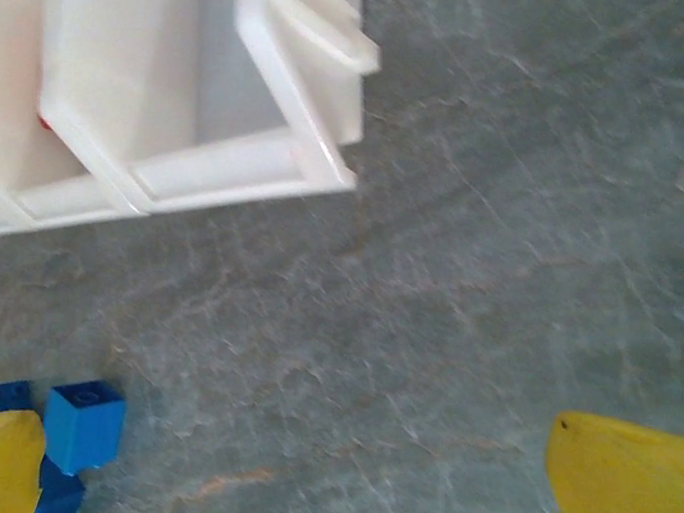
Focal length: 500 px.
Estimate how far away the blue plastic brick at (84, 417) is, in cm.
28.2
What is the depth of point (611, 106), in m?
0.154
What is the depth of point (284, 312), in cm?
22.8
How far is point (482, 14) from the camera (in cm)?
18.1
